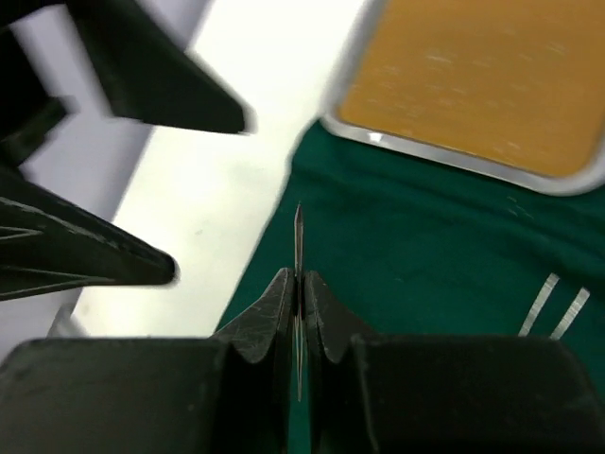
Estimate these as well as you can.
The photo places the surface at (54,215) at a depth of 9.7 centimeters.
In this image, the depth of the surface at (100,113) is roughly 54.4 centimeters.
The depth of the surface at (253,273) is 41.4 centimeters.
